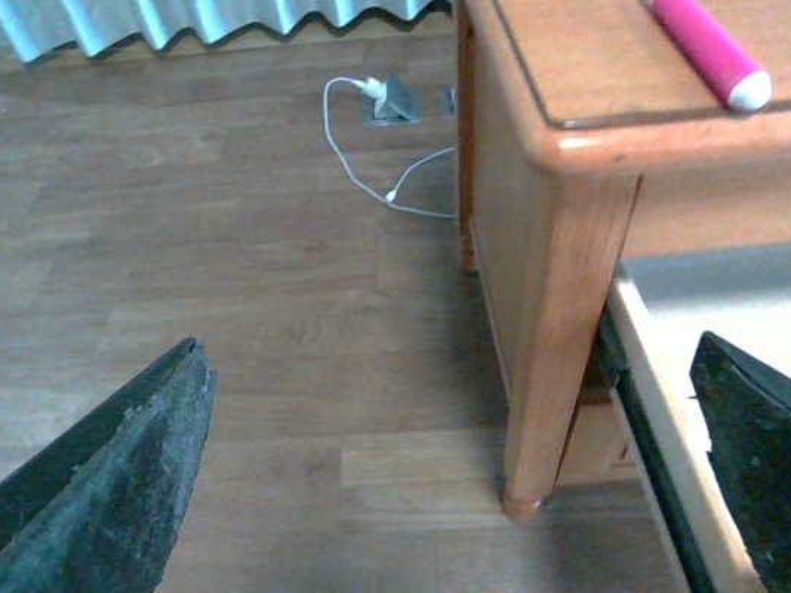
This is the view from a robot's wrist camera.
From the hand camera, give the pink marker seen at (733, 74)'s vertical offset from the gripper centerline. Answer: 0.8 cm up.
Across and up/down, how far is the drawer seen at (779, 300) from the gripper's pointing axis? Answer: 27.2 cm to the right and 17.3 cm down.
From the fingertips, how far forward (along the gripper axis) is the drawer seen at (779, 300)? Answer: 26.4 cm.
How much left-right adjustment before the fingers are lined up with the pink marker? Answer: 13.9 cm to the right.
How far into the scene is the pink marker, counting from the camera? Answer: 24.9 cm.
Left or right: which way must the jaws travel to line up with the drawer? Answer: Right.
